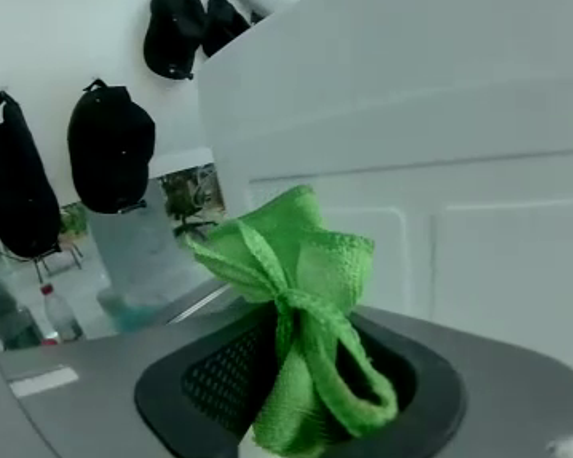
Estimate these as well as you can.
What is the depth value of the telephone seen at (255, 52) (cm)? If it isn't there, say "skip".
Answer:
skip
Checking: how far is the green cloth seen at (296, 278) from my camera right now (cm)? If it isn't there, say "skip".
Answer:
The green cloth seen at (296, 278) sits about 9.4 centimetres away.
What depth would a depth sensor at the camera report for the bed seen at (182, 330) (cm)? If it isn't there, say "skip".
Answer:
skip
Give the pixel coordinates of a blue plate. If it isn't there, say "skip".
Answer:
skip
